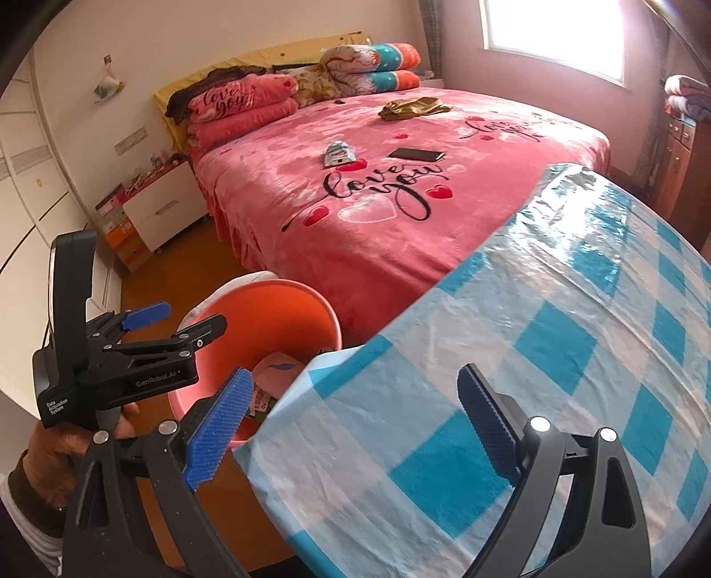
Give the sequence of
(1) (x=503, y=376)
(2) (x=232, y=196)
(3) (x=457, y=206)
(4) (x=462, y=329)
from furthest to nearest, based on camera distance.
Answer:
(2) (x=232, y=196) → (3) (x=457, y=206) → (4) (x=462, y=329) → (1) (x=503, y=376)

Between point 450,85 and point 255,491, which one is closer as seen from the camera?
point 255,491

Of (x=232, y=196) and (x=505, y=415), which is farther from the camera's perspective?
(x=232, y=196)

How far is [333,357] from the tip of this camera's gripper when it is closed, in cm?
9.5

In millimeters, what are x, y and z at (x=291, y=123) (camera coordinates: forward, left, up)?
(1222, 352, 904)

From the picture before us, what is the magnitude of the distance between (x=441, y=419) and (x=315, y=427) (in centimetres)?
7.3

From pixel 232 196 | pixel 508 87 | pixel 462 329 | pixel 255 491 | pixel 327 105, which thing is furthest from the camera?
pixel 508 87

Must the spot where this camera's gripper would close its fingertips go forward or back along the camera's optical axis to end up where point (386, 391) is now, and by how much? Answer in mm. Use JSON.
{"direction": "forward", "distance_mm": 26}

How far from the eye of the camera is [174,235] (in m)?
1.49

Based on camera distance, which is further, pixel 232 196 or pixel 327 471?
pixel 232 196

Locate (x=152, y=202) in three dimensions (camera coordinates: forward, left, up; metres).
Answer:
(1.261, 1.260, 0.563)

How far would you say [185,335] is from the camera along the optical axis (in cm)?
15.9

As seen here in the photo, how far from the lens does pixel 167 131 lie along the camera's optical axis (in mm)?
1302

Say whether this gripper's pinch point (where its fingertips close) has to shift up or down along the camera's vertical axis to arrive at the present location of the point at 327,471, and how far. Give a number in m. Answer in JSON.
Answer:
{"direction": "down", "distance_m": 0.061}

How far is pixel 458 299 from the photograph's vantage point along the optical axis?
18.7 cm

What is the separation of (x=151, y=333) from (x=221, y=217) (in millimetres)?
679

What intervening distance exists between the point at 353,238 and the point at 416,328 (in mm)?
253

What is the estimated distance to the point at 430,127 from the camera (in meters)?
0.80

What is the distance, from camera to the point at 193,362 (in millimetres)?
137

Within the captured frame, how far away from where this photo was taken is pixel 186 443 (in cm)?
6.1

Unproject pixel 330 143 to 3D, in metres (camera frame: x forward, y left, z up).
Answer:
(0.840, 0.095, 0.520)

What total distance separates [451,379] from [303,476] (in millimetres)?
104

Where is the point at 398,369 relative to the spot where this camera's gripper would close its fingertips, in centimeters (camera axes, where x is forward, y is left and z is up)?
(3.3, -2.4, -0.9)

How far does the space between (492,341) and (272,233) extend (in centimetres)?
51.6

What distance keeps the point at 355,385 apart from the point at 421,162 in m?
0.59

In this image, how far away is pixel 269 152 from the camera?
0.89 m

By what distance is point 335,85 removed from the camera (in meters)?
1.55
